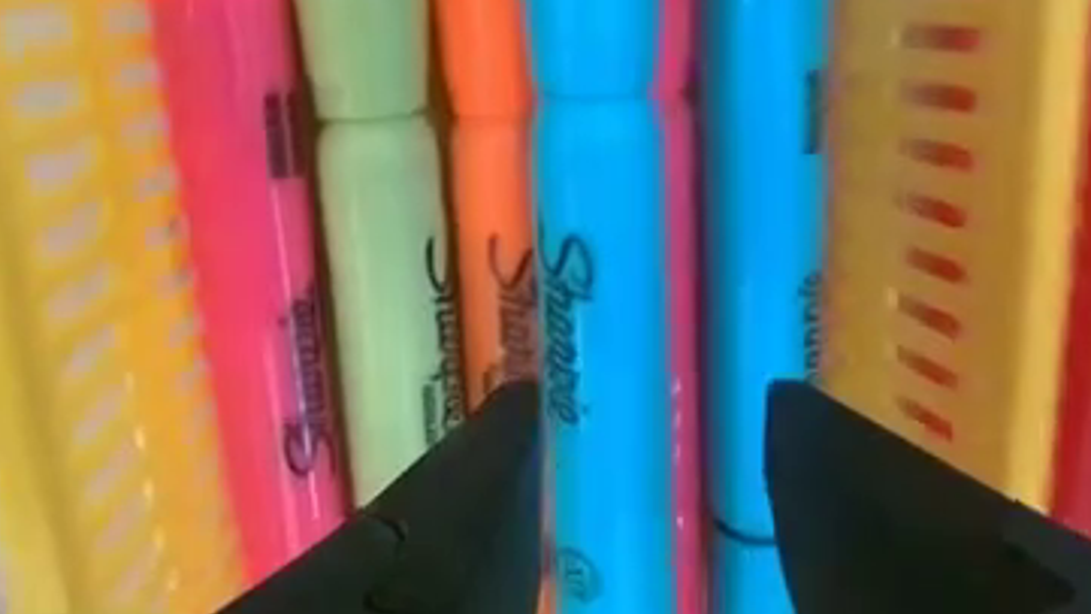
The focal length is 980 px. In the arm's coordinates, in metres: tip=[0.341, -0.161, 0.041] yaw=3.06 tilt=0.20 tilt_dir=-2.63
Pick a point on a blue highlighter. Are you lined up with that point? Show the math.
Blue highlighter: pixel (587, 270)
Where the gripper would land: (616, 352)
Gap right in the image ≈ -0.004 m
Gap up in the image ≈ 0.012 m
Image right, in the arm's axes = (cos(yaw), sin(yaw)) = (cos(3.06), sin(3.06)) = (-0.997, 0.082)
Image up, in the arm's axes = (-sin(yaw), cos(yaw)) = (-0.082, -0.997)
Move = gap right × image right + gap up × image up = -0.004 × (-0.997, 0.082) + 0.012 × (-0.082, -0.997) = (0.003, -0.012) m
Goal = tip + move = (0.341, -0.161) + (0.003, -0.012) = (0.344, -0.173) m
Length of the move = √(0.003² + (-0.012)²) = 0.012 m
Lined up (within 0.02 m)? 0.012 < 0.02, so yes
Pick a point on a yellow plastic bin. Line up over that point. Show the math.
Yellow plastic bin: pixel (13, 55)
Where the gripper would land: (616, 352)
Gap right in the image ≈ -0.063 m
Gap up in the image ≈ 0.040 m
Image right, in the arm's axes = (cos(yaw), sin(yaw)) = (cos(3.06), sin(3.06)) = (-0.997, 0.082)
Image up, in the arm's axes = (-sin(yaw), cos(yaw)) = (-0.082, -0.997)
Move = gap right × image right + gap up × image up = -0.063 × (-0.997, 0.082) + 0.040 × (-0.082, -0.997) = (0.060, -0.045) m
Goal = tip + move = (0.341, -0.161) + (0.060, -0.045) = (0.401, -0.206) m
Length of the move = √(0.060² + (-0.045)²) = 0.075 m
Lined up already (within 0.02 m)? 0.075 ≥ 0.02, so no
